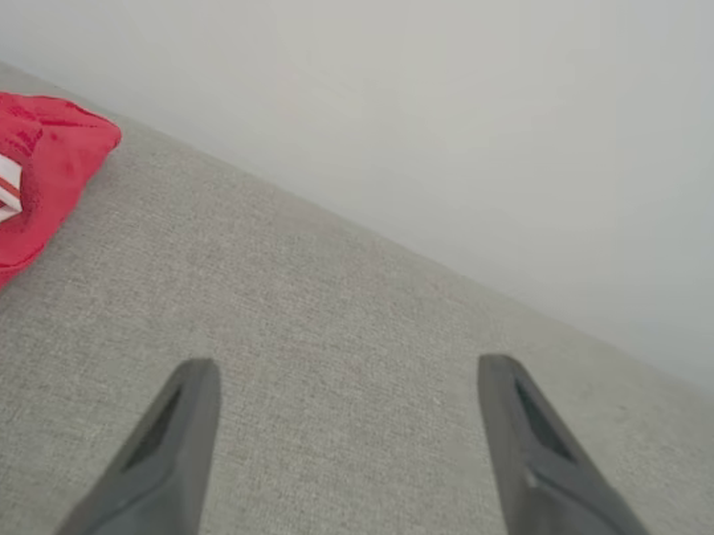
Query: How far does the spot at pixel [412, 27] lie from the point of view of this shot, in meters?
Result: 0.516m
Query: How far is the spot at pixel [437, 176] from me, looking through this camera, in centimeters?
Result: 59.0cm
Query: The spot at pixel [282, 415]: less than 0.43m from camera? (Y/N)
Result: Y
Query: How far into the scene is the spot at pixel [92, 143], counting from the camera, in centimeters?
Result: 33.5cm
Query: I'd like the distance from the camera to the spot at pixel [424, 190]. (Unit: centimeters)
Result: 59.6cm
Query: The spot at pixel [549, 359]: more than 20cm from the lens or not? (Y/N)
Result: Y
